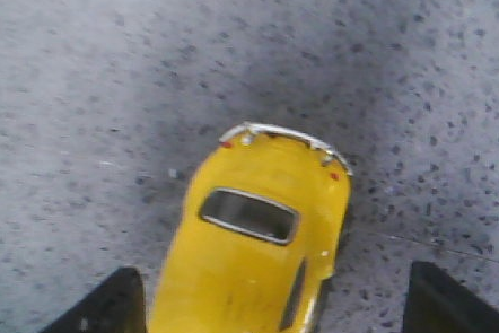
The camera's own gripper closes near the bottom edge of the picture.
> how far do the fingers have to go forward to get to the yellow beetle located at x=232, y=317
Around 0.020m forward.
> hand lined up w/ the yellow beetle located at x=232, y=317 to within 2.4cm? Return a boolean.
true
